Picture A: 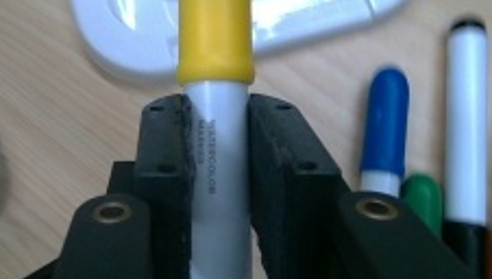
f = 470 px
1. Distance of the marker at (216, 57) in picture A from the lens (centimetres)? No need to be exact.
10
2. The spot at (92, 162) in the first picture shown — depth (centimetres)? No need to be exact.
21
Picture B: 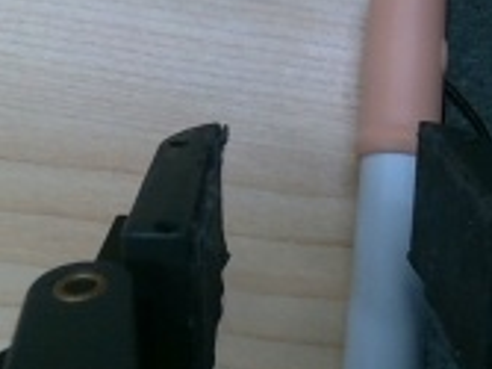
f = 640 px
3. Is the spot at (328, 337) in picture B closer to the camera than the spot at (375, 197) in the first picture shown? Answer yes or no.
no
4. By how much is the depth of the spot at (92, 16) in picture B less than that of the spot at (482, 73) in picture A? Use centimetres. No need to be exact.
6
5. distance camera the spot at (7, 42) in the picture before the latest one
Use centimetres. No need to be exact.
21
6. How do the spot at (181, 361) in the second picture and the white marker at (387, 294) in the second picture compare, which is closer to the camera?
spot at (181, 361) in the second picture
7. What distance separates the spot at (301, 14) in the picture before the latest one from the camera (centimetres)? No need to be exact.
22
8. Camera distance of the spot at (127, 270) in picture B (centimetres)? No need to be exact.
7
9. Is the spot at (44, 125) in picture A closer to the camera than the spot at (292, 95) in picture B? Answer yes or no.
no
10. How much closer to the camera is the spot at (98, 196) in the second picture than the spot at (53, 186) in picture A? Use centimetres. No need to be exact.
6
